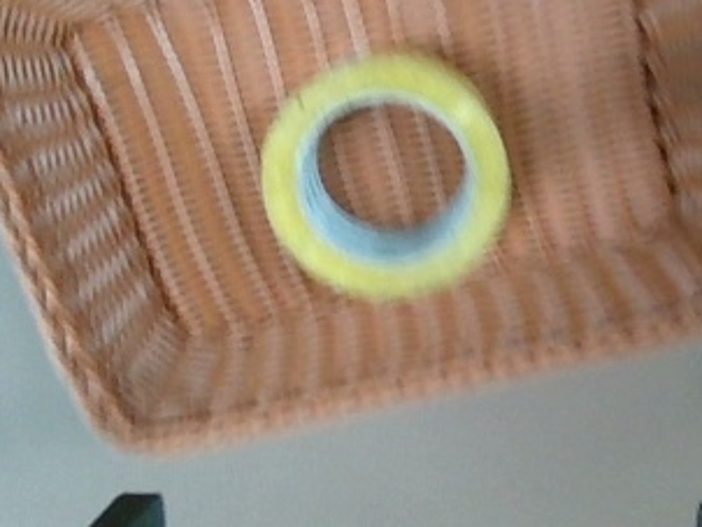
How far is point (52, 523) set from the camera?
55.4 centimetres

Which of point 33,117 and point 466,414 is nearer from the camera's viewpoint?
point 33,117

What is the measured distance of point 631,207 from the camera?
0.46m

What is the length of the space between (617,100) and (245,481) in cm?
29.7

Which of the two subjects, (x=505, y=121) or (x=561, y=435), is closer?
(x=505, y=121)

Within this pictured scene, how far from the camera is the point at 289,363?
473 mm

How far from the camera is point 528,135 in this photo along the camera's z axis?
1.473ft

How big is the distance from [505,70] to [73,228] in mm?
222

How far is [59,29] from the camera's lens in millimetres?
448

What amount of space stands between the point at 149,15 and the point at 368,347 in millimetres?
195

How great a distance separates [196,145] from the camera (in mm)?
469

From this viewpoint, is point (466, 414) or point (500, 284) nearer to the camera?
point (500, 284)

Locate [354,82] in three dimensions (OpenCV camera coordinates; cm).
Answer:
(0.2, -8.1, 40.2)

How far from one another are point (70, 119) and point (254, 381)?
157mm

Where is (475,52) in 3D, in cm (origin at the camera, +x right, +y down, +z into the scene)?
(6.2, -10.5, 43.9)

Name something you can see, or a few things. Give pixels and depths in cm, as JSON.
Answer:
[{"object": "basket", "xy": [670, 110], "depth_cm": 42.6}, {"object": "tape", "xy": [291, 196], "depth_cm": 42.1}]

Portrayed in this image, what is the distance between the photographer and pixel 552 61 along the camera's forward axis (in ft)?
1.43

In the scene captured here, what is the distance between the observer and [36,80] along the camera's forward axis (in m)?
0.44
